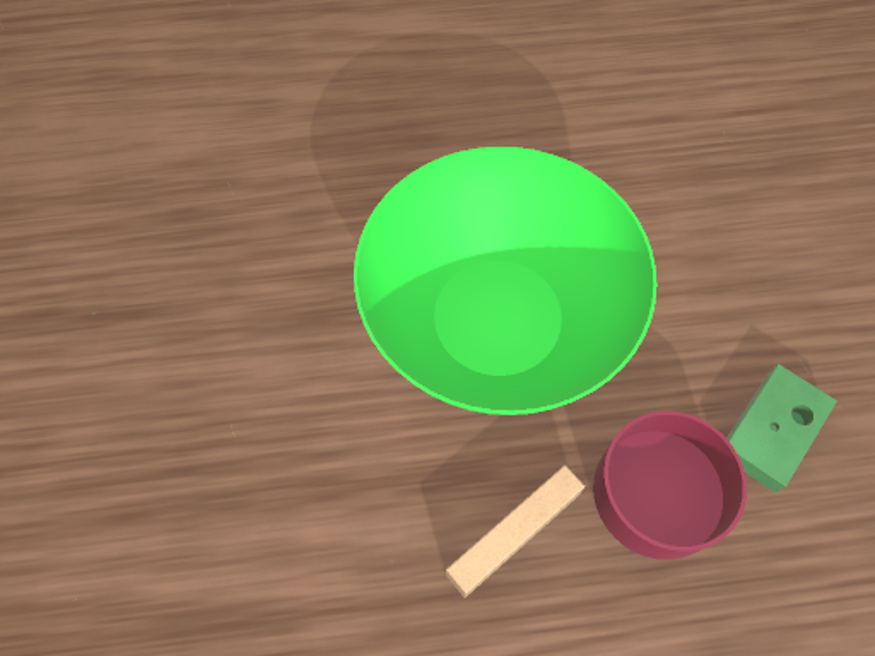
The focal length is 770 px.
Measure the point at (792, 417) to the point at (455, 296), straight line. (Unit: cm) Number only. 22.1
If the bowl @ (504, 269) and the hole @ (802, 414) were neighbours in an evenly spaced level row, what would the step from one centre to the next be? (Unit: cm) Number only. 19.5
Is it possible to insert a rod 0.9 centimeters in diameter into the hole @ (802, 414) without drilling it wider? yes
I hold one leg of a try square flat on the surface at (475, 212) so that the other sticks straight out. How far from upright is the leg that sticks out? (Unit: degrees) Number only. 51
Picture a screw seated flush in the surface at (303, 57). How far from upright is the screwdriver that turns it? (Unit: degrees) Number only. 0
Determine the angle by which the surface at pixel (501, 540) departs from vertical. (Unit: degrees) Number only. 90
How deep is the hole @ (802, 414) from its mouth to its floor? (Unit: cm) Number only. 1.4
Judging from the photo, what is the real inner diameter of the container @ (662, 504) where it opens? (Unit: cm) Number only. 7.4
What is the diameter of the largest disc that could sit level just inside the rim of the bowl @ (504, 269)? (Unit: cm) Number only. 17.2
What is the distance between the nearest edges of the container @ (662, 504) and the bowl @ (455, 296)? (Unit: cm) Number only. 3.1
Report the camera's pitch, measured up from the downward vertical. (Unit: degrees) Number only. 24
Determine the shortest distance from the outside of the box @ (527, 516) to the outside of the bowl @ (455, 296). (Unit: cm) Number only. 3.7
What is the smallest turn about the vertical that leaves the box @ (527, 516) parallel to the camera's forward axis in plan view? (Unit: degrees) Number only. 51
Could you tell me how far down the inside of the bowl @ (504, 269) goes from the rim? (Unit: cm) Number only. 6.4
